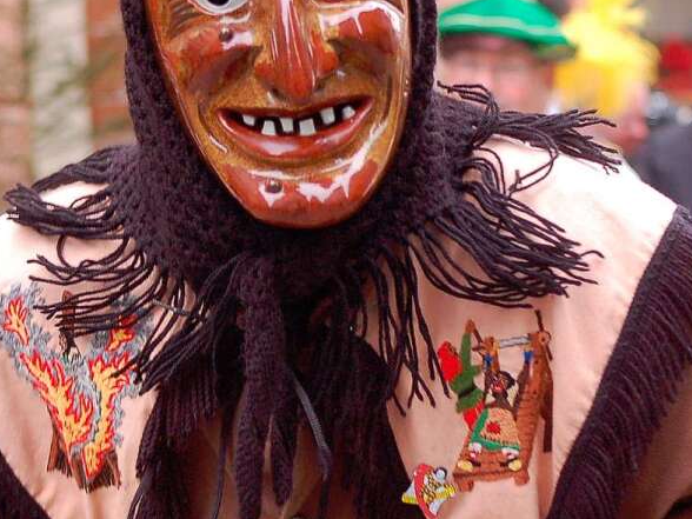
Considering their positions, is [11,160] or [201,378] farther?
[11,160]

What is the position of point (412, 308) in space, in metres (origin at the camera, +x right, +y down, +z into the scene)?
(0.07, 0.05, 1.90)

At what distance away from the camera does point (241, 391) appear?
1962 millimetres

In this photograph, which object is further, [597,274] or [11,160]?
[11,160]

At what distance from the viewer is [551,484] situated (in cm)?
187

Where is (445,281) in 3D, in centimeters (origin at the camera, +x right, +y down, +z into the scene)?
(10, 2, 190)

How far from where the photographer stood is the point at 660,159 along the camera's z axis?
17.0 ft

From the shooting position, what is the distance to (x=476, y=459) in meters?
1.87

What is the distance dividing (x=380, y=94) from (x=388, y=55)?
0.04m

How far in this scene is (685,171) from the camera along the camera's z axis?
5144 mm

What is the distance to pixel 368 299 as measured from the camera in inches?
75.8

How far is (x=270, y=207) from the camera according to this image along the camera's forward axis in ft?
6.03

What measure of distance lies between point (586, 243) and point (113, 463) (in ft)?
1.83

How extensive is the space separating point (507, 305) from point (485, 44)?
2.72 m

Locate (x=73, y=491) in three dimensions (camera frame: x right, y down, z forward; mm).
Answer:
(-299, 255, 2020)

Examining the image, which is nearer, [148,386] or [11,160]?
[148,386]

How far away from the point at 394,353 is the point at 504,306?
12cm

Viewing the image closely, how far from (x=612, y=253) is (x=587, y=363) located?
0.12 m

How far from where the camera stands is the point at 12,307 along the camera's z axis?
2.05 m

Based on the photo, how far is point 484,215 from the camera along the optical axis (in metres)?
1.91

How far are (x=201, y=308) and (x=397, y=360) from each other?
8.4 inches
